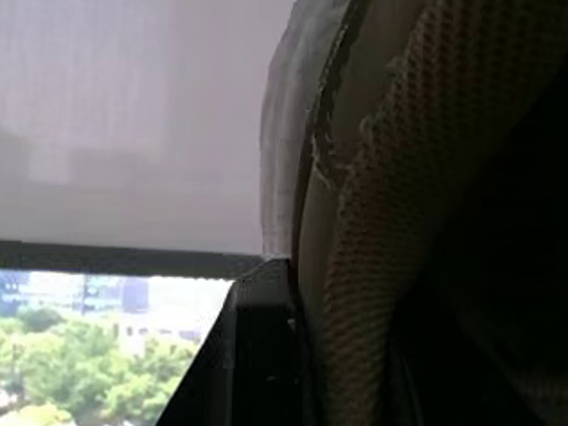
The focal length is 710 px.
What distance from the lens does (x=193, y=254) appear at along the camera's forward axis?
30.34 inches

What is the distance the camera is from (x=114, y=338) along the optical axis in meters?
0.758

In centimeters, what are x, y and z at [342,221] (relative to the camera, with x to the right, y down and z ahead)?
(0.5, 0.1, 6.5)

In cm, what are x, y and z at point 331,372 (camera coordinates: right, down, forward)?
(0.4, 1.5, 6.8)

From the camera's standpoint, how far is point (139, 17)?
0.748m

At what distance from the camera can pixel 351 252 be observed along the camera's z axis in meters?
0.066

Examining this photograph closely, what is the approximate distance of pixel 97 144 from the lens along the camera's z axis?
736mm

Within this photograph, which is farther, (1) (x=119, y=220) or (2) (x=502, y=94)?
(1) (x=119, y=220)

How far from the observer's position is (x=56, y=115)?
0.723 metres

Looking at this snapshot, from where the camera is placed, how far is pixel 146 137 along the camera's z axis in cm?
75.0

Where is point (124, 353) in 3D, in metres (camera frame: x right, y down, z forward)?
(-0.172, 0.152, 0.761)

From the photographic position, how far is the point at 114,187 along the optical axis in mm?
743

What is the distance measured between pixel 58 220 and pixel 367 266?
70.5 centimetres

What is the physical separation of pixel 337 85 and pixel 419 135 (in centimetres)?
1.2

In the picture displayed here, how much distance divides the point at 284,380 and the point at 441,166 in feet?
0.077

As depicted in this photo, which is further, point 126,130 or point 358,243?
point 126,130

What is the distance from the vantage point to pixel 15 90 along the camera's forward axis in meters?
0.710

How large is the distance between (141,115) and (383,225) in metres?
0.709

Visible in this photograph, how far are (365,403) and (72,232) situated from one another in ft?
2.312
